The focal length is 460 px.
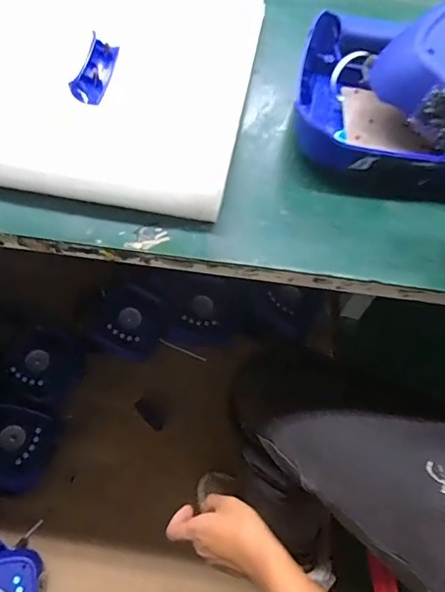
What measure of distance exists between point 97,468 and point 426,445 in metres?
0.719

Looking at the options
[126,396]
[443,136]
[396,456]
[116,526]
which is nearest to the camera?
[443,136]

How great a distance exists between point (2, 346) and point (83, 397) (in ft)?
0.694

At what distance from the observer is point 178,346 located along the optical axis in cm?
110.3

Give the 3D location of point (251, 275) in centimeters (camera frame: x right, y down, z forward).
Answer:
(2.3, -1.6, 37.7)

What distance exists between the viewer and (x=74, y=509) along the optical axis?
2.991 feet

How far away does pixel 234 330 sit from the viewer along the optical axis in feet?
3.590

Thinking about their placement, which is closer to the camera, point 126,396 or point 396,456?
point 396,456

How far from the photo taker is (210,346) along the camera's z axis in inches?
43.35

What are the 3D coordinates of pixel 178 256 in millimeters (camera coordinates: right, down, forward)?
(-35, -31, 370)

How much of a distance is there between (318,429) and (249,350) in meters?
0.619

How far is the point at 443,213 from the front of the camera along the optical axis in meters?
0.407

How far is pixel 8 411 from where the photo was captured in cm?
94.9

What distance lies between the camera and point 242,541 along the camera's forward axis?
0.506 m

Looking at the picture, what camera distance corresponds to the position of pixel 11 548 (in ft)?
2.805

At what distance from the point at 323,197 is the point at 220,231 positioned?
0.097 m

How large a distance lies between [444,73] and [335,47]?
5.04 inches

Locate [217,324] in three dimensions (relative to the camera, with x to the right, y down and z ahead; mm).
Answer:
(-13, 68, 1088)

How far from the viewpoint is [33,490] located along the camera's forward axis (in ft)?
2.984

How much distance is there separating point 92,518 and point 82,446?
148mm

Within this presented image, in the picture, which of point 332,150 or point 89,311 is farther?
point 89,311

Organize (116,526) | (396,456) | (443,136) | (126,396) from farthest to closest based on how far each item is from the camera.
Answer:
(126,396) → (116,526) → (396,456) → (443,136)
